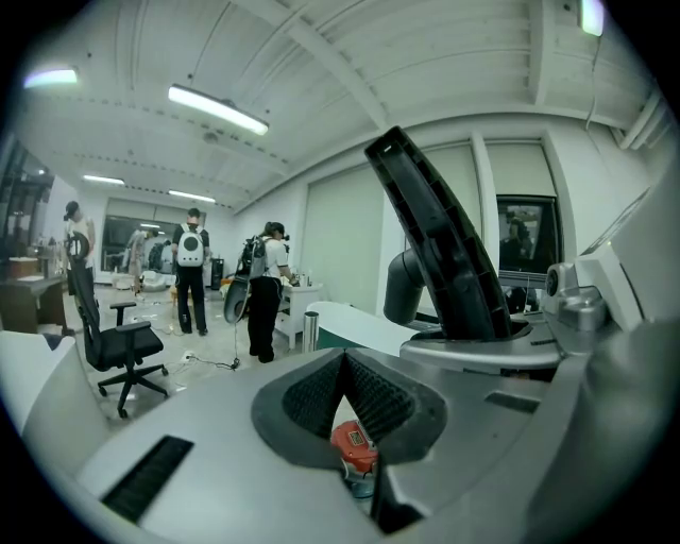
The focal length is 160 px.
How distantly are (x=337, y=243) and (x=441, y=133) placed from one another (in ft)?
6.34

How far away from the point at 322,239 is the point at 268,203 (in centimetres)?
202.9

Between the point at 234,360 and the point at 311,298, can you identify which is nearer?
the point at 234,360

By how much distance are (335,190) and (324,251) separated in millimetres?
999

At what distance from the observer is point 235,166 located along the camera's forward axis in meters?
2.57

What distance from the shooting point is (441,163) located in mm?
1453

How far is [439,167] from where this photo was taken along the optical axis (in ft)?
4.83

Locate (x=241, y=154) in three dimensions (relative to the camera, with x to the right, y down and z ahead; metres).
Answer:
(-1.574, -1.798, 1.964)

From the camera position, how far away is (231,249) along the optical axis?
4.52 m

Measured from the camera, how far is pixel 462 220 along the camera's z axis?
0.09 m

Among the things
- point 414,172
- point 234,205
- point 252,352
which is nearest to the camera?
point 414,172

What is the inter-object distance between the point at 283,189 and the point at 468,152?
324.0 centimetres

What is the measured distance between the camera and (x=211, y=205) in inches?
155.16

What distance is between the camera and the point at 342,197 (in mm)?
2336

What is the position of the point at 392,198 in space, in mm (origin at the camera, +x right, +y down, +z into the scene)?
(42, -59, 125)

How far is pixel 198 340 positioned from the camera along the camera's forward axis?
1495 mm

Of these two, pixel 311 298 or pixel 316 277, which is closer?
pixel 311 298

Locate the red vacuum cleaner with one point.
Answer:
[353, 446]
